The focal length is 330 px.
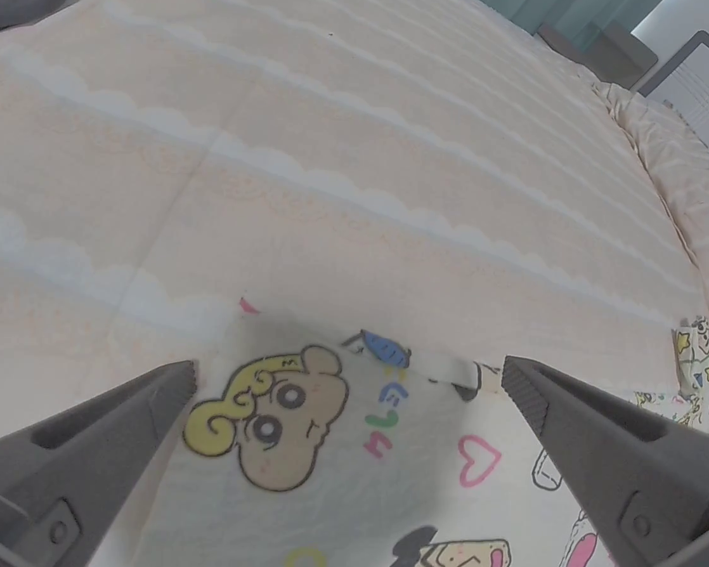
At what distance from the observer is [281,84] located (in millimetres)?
166

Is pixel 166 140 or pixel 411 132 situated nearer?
pixel 166 140

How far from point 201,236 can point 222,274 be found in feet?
0.06

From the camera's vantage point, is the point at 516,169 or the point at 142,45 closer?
the point at 142,45

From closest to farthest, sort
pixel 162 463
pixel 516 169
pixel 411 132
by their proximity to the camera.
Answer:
pixel 162 463, pixel 411 132, pixel 516 169

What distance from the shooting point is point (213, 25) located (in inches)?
6.37

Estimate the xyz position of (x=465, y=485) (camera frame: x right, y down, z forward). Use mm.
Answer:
(43, 81, 120)

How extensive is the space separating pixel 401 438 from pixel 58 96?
0.673 feet

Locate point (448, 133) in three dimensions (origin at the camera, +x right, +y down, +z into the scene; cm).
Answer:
(7.1, -10.9, 22.2)

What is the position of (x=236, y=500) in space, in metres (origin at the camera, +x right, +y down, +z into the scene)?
(-0.033, 0.064, 0.087)

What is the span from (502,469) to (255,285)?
12.8cm

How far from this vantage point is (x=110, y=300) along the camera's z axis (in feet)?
0.31

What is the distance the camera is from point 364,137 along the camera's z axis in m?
0.18

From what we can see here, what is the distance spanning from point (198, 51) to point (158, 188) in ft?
0.34

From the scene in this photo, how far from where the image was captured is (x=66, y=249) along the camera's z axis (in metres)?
0.09

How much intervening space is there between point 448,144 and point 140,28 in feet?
0.72

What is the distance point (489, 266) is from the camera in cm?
17.9

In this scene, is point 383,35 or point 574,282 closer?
point 574,282

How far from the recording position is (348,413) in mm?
111

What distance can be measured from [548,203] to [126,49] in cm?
32.0

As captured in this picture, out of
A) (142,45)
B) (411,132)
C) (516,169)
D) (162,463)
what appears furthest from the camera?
(516,169)

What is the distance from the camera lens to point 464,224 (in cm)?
18.4

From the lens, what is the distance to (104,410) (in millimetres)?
61
